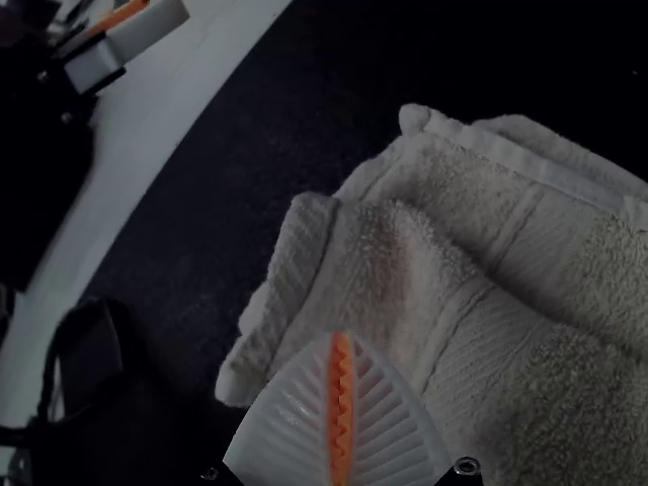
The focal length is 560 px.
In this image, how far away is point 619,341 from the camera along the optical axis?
135mm

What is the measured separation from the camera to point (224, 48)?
0.510 meters

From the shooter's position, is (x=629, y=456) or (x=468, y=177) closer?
(x=629, y=456)

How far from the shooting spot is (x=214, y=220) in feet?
1.173

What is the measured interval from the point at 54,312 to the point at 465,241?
54.9cm

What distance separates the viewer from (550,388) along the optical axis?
131mm

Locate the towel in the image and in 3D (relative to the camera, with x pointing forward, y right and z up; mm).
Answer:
[395,272], at (166, 19, -6)

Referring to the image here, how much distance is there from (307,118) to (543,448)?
25.1 centimetres

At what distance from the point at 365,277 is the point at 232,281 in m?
0.165

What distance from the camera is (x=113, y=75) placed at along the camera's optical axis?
0.611 ft

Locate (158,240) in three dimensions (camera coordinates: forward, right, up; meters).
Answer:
(0.409, -0.131, 0.010)

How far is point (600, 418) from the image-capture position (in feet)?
0.403

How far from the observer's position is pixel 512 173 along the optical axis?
0.173 m

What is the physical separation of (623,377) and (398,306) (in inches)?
2.79

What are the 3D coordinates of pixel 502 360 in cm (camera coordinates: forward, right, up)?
(13.9, 4.5, -2.8)

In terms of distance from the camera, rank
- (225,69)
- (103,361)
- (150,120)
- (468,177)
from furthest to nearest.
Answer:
(150,120), (225,69), (103,361), (468,177)

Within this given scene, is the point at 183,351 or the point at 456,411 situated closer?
the point at 456,411

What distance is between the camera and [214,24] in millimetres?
573
